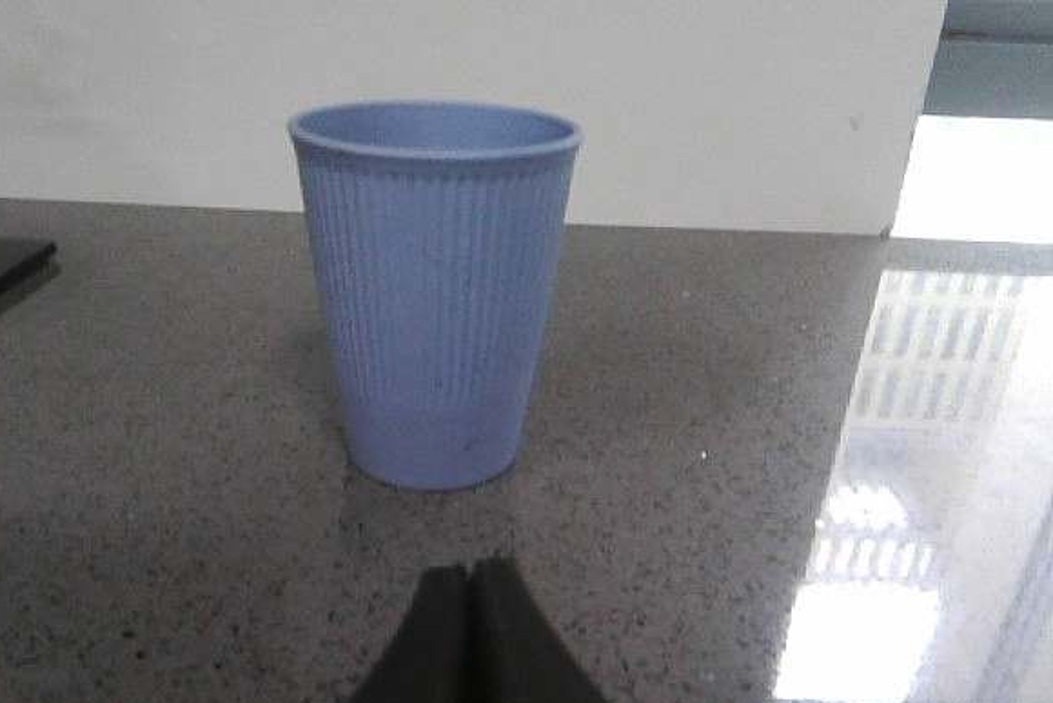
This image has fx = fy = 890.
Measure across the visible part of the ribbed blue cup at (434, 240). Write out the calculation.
Real size ≈ 12.2 cm
Endpoints: (434, 102), (434, 489)
Apparent size = 489 - 102 = 387 px
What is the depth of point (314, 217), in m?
0.239
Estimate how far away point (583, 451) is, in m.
0.302
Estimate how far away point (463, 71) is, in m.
0.516
